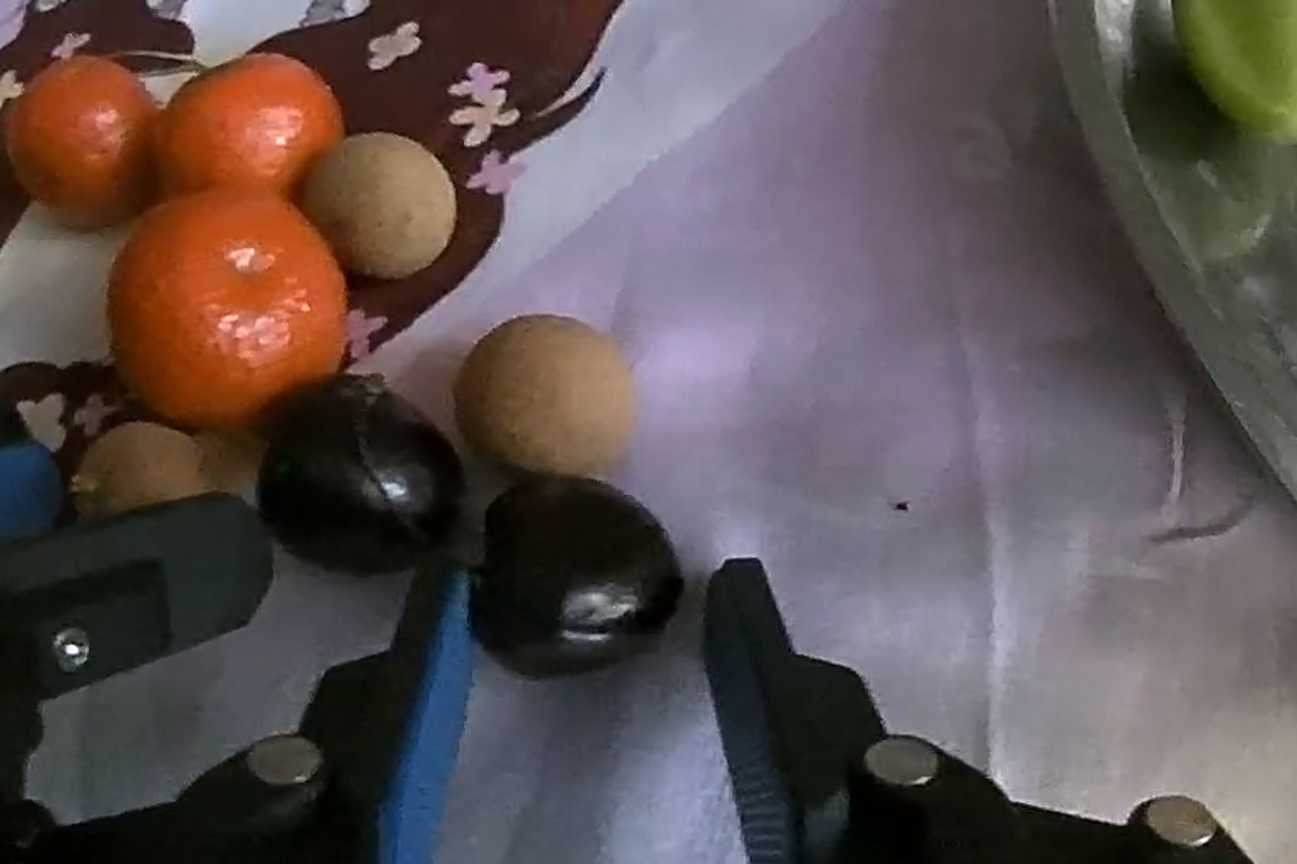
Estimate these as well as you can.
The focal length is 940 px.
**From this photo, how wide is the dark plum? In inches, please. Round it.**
1 in or so.

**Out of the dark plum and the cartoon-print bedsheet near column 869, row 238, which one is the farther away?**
The cartoon-print bedsheet is farther.

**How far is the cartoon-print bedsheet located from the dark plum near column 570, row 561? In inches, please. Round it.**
Close to 3 in.

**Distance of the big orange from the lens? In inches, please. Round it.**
5 in from the camera.

